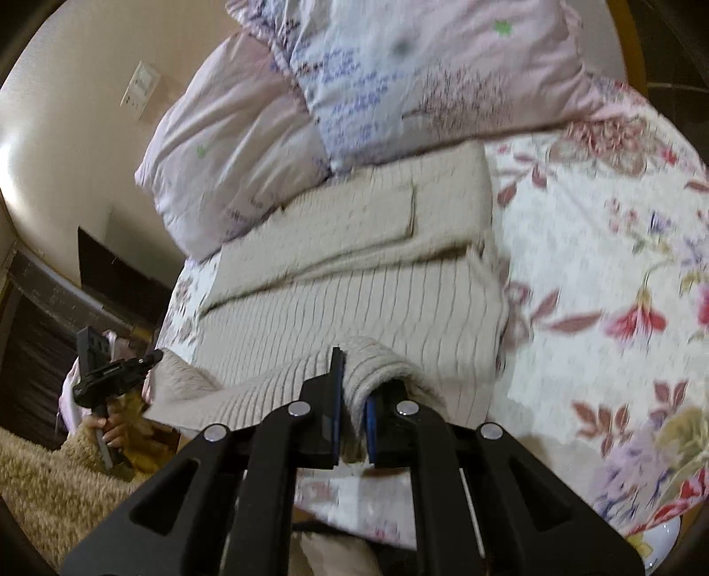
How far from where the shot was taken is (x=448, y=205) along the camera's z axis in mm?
240

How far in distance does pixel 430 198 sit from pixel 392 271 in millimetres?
91

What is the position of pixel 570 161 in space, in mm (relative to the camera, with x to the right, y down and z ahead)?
(217, -128, 184)

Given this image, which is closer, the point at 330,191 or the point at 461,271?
the point at 461,271

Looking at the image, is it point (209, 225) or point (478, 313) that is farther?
point (209, 225)

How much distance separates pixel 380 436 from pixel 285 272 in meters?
0.273

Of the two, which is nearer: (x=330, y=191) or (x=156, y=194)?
(x=330, y=191)

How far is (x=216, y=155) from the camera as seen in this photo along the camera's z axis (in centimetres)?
39.7

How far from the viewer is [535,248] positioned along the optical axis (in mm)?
173

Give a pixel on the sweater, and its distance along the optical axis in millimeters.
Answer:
(355, 288), 251 millimeters

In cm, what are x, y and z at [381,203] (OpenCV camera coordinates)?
(3.1, -9.8, 29.7)

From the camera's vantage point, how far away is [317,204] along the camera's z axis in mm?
405

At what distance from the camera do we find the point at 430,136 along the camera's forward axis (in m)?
0.300

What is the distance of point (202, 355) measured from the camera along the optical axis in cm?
38.1

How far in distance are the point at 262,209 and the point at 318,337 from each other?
1.183ft

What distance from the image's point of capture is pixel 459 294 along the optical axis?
19.3cm

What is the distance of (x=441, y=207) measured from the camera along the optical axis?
246 millimetres

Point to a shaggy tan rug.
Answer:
(40, 479)

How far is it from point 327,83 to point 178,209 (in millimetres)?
432
